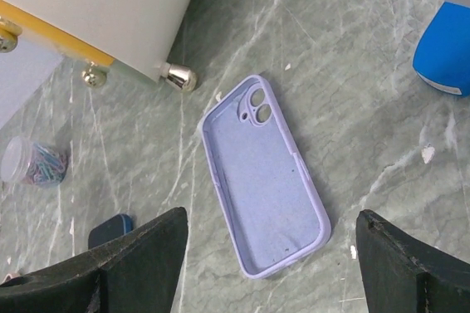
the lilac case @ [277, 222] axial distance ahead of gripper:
58 mm
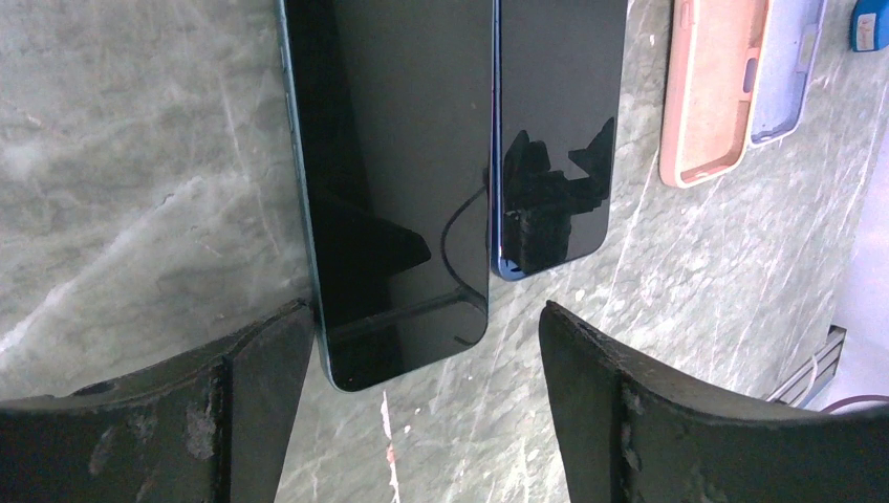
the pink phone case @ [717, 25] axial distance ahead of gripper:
171 mm
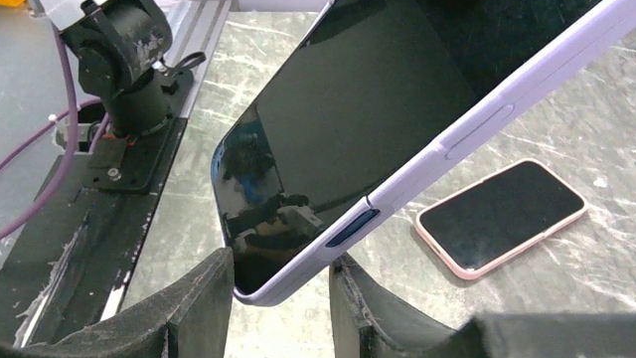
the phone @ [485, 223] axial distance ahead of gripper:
153 mm
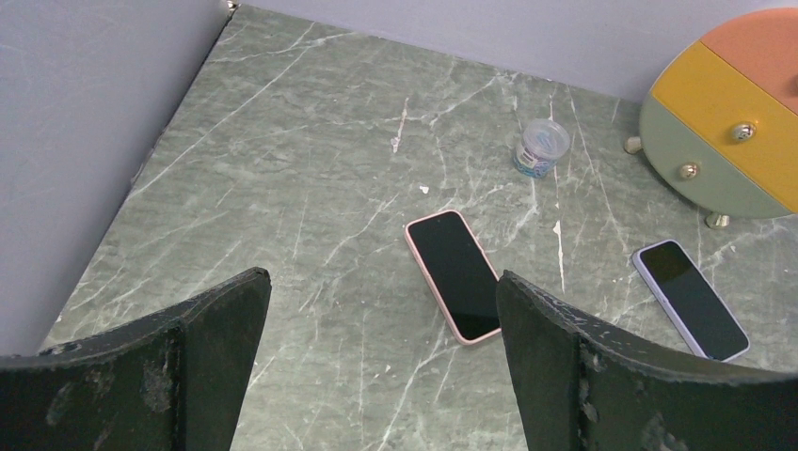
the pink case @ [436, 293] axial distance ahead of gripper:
141 mm
